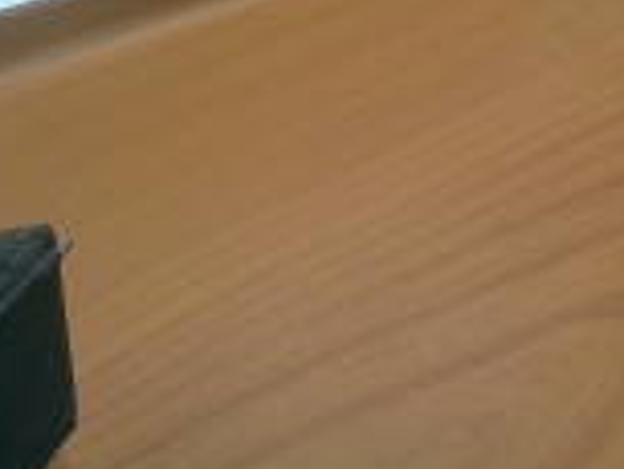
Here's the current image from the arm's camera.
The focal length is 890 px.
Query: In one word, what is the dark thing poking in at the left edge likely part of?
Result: Gripper
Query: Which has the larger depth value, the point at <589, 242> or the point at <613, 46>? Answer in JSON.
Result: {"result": "point at <613, 46>"}
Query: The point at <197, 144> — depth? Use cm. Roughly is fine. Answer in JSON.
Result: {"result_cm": 20}
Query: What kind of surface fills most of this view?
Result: A brown wood-grain surface
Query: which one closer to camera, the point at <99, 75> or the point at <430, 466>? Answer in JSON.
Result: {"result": "point at <430, 466>"}
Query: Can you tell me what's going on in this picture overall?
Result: It's a blurry, close-up view of a brown surface with wavy grain lines running diagonally across it. A dark, angular piece, probably part of the gripper, pokes in from the left, and the surface's edge shows at the top left. Nothing else is clearly lying on the surface.
